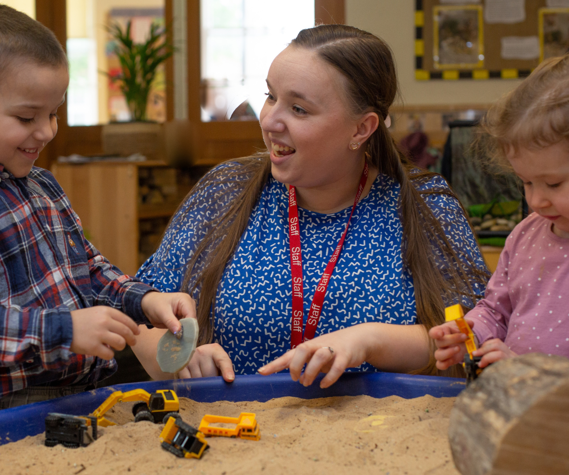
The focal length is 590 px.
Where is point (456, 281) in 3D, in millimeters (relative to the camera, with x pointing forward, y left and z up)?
(1182, -346, -88)

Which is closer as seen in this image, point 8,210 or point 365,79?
point 8,210

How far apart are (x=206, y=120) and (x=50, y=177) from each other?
3.24 m

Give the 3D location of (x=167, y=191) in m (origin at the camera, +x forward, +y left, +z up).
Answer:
(3.73, 0.74, 0.29)

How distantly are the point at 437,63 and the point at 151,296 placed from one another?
2.96m

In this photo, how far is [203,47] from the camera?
13.5 ft

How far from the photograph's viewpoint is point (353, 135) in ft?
4.03

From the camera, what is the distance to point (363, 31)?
1260 millimetres

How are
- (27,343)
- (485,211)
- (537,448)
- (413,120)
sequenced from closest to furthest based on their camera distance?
(537,448) < (27,343) < (485,211) < (413,120)

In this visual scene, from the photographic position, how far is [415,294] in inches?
46.2

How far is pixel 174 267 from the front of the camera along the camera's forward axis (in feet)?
4.18

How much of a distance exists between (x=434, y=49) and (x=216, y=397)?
10.0 ft

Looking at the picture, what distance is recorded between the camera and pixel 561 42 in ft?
11.2

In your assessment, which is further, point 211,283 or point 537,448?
point 211,283

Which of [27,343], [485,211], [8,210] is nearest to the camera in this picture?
[27,343]

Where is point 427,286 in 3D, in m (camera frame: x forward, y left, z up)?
(1.16, -0.28, -0.10)

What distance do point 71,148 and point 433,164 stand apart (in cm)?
285

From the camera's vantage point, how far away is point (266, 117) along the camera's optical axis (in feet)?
3.85

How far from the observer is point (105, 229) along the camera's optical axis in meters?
3.47

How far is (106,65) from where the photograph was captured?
17.7ft

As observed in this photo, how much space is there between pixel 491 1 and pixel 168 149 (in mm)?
2098

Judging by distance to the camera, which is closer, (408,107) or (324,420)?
(324,420)

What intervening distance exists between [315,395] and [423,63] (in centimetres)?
296
